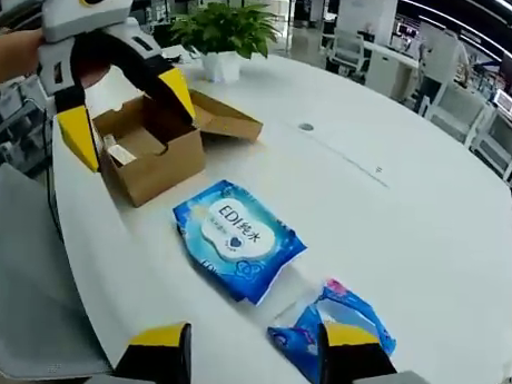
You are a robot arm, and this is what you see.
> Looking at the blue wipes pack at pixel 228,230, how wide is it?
0.119 m
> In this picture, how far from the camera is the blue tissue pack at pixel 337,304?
0.231 m
